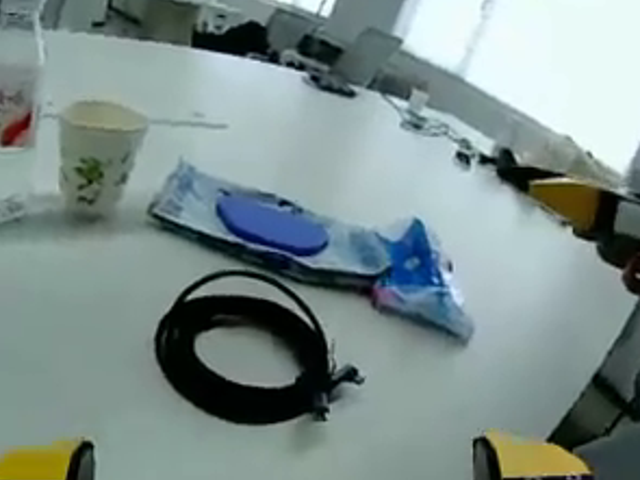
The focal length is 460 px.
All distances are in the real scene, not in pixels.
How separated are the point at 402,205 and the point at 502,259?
0.554 feet

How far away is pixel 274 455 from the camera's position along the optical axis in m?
0.227

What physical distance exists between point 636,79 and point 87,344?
2537 mm

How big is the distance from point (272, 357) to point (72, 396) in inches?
5.16

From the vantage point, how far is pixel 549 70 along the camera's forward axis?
7.153 ft

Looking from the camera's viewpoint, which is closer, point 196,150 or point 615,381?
point 196,150

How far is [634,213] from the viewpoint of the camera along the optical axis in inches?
9.91

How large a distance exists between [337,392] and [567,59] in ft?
8.172

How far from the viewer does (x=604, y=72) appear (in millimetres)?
1958

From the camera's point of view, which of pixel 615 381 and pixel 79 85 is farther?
pixel 615 381

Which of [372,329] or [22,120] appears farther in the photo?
[372,329]

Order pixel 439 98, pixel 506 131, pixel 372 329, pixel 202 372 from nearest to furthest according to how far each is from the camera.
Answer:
pixel 202 372 → pixel 372 329 → pixel 506 131 → pixel 439 98

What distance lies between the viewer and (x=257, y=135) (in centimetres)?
67.2

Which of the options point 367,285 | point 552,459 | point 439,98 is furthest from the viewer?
point 439,98

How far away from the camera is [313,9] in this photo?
3396mm

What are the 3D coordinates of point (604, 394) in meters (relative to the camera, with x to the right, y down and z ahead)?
(1.514, 0.781, 1.979)

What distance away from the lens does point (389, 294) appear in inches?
15.36

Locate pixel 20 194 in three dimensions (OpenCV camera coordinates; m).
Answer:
(-0.225, -0.036, 0.292)

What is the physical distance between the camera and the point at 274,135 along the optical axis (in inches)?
27.70

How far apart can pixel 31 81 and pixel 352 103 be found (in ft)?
3.483

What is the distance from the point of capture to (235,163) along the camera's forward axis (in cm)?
54.8

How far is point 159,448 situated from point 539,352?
0.399m

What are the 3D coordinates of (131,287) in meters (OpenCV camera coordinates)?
(-0.128, 0.032, 0.293)
